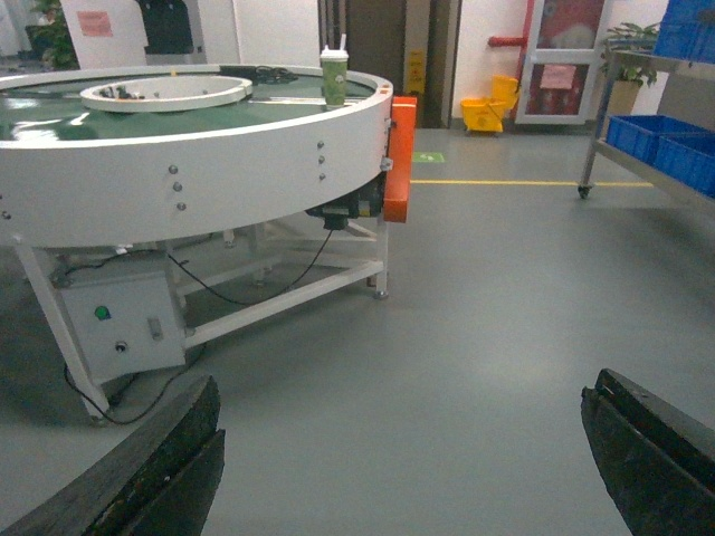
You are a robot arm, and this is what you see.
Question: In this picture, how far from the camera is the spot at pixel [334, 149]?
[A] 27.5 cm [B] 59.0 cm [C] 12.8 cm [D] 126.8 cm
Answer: [D] 126.8 cm

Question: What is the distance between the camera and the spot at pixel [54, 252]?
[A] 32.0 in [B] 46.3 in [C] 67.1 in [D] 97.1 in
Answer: [B] 46.3 in

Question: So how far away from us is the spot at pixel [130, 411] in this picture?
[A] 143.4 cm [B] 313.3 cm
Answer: [A] 143.4 cm

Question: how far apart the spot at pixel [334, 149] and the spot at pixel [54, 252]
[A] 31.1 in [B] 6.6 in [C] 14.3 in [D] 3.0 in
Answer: [A] 31.1 in

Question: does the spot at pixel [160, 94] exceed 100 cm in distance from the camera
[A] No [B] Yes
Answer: [B] Yes

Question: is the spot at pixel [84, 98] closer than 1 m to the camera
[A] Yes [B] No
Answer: [B] No

